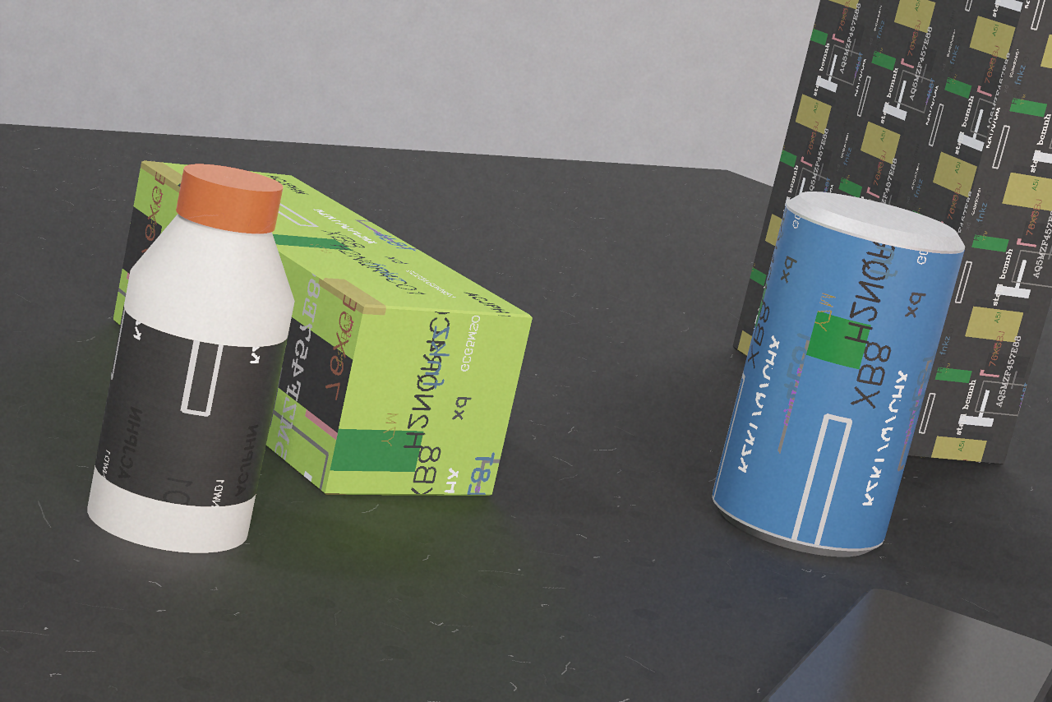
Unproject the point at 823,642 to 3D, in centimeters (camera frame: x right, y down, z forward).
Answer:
(9.2, 9.1, 68.0)

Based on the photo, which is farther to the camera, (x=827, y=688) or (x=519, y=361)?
(x=519, y=361)

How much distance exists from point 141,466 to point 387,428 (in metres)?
0.113

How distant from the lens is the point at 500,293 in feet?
3.572

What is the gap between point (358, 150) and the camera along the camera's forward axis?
1.392m

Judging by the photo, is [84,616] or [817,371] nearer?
[84,616]

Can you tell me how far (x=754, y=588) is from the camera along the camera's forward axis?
0.740 metres

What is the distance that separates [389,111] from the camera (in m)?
3.774

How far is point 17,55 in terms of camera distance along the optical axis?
3.857 m

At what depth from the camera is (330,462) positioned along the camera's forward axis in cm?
73.3

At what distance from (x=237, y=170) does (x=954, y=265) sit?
0.266 metres

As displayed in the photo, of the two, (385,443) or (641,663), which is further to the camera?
(385,443)

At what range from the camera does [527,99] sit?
3.732 metres

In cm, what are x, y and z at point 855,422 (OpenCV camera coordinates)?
(11.7, 2.5, 77.5)

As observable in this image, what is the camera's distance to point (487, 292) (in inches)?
30.57

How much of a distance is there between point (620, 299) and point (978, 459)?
0.776 feet

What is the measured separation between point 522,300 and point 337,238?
0.286 meters
